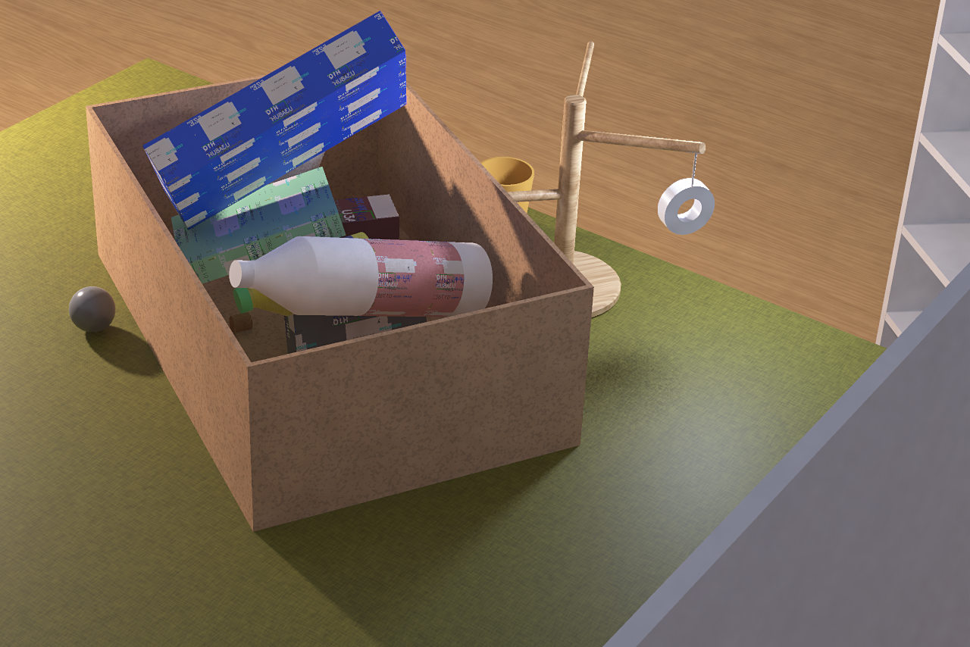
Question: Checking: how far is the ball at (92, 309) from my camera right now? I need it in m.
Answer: 2.35 meters.

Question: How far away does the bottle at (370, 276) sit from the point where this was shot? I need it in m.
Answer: 2.16 meters.

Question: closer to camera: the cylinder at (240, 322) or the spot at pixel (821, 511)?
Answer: The spot at pixel (821, 511).

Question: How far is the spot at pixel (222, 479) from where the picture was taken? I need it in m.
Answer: 2.17 meters.

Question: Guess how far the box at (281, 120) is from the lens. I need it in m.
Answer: 2.14 meters.

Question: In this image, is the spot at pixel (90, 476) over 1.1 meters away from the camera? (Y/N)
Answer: Y.

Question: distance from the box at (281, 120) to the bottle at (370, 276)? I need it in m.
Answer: 0.20 meters.

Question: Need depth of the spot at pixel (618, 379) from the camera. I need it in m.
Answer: 2.35 meters.

